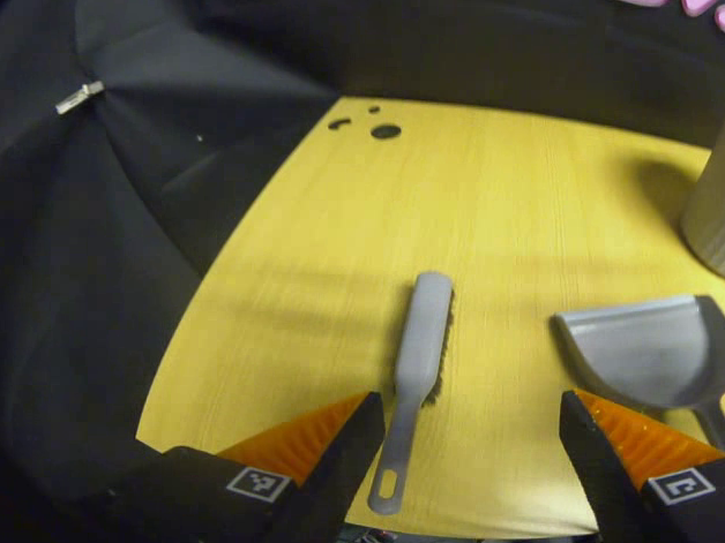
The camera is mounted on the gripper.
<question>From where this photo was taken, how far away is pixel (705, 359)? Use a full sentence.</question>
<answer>The z-distance from the camera to pixel (705, 359) is 9.8 in.</answer>
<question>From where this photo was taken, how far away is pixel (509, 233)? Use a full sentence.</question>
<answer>The z-distance from the camera to pixel (509, 233) is 16.8 in.</answer>
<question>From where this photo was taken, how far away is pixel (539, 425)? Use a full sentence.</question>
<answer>The z-distance from the camera to pixel (539, 425) is 11.0 in.</answer>
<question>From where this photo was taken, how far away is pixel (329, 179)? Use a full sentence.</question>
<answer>The z-distance from the camera to pixel (329, 179) is 21.5 in.</answer>
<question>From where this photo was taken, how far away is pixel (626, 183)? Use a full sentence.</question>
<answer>The z-distance from the camera to pixel (626, 183) is 17.9 in.</answer>
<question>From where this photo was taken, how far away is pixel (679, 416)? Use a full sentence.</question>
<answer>The z-distance from the camera to pixel (679, 416) is 9.2 in.</answer>
